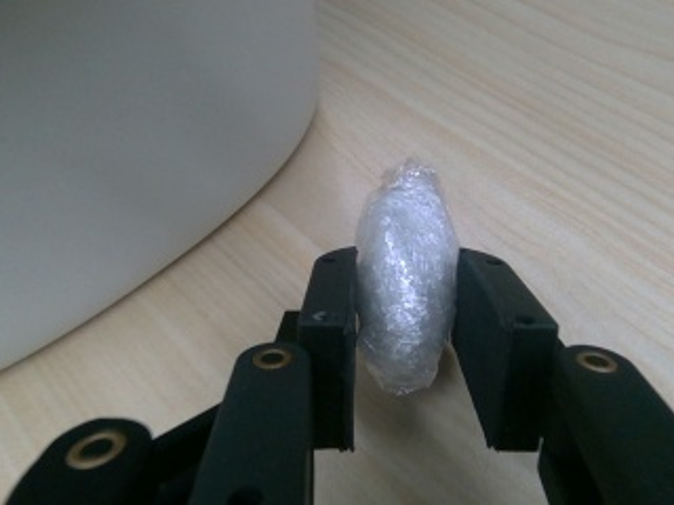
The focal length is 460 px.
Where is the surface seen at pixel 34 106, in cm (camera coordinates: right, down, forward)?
(-5.2, -2.5, 8.1)

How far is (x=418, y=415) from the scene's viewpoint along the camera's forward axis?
0.11 metres

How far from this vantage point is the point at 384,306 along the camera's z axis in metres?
0.09

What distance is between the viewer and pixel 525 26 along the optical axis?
0.17 metres

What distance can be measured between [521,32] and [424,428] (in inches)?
6.00

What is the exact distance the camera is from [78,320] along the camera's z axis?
0.406 ft

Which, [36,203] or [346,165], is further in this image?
[346,165]

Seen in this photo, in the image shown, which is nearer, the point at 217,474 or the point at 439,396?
the point at 217,474

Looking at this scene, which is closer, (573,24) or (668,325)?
(668,325)

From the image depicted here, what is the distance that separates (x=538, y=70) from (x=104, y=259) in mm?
155

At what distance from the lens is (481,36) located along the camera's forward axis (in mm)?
175

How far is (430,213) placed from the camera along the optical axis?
0.10 metres

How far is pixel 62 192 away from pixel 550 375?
0.318 feet

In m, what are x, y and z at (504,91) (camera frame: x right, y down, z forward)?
(0.059, -0.057, 0.159)

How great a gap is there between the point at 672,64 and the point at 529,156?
7.2cm

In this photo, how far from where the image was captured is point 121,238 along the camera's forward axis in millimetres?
114

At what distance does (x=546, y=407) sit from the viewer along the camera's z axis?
0.07 meters

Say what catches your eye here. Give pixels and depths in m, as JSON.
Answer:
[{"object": "bin wall", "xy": [74, 158], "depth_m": 0.092}]
